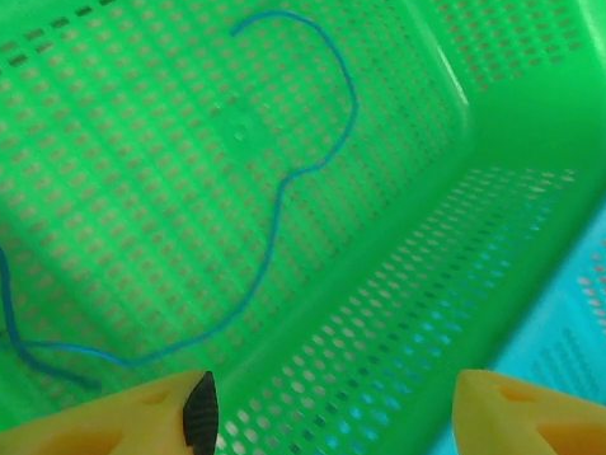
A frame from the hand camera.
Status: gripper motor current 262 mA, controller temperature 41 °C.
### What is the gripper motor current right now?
The gripper motor current is 262 mA.

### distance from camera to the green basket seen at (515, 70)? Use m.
Looks like 0.300 metres.

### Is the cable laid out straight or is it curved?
It is curved, winding loosely in bends.

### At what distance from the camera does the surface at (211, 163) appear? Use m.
0.245 metres, roughly.

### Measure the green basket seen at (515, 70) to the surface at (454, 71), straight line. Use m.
Roughly 0.038 metres in a straight line.

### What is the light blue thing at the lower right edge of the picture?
It looks like part of a light blue plastic basket with small holes, only partly in view.

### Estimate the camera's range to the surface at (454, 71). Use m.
Roughly 0.320 metres from the viewpoint.

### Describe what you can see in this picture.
A thin blue cable or cord lies in a bright green plastic basket with rows of small holes. Part of something light blue with similar holes shows at the right edge. Two yellowish gripper fingers reach in from the bottom of the view.

